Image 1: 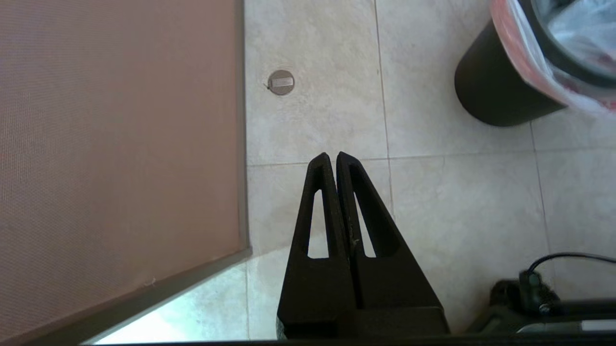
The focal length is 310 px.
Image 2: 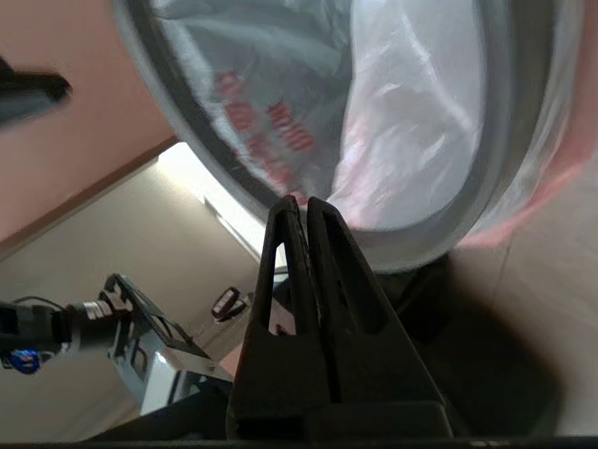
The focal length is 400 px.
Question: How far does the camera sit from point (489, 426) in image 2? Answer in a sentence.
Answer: I'd estimate 20.8 inches.

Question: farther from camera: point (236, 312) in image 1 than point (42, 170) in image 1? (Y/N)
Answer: Y

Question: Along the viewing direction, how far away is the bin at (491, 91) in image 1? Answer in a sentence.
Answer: It's 22.1 inches away.

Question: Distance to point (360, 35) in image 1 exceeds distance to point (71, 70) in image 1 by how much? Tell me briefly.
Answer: Roughly 18.4 inches farther from the camera.

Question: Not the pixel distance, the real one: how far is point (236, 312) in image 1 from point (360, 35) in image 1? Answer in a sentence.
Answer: It comes to 25.6 inches.

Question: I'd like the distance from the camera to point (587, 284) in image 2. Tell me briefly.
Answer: 19.2 inches from the camera.

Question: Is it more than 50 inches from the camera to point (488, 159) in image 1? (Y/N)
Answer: N

